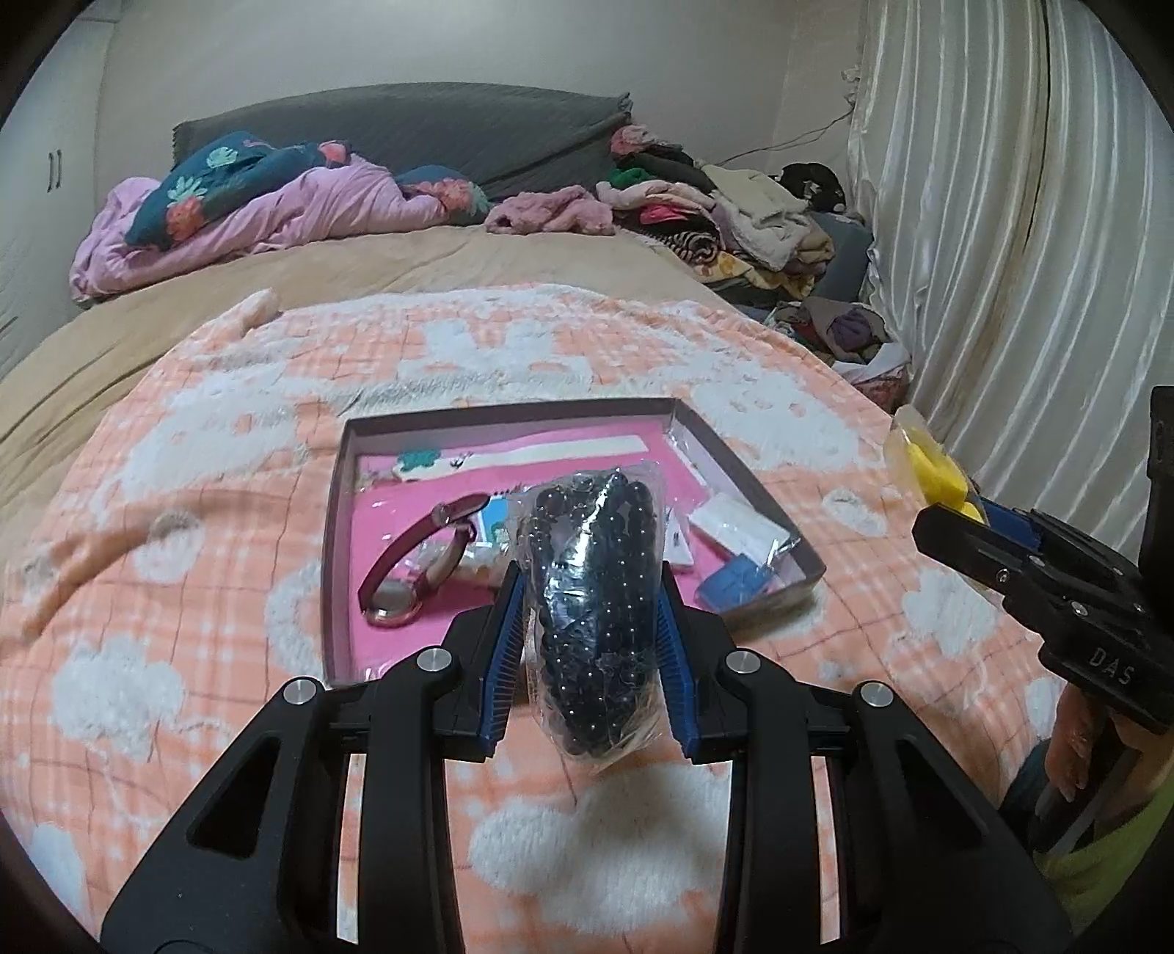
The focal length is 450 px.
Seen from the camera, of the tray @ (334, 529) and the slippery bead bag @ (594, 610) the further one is the tray.
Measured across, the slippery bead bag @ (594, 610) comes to 1.2 inches.
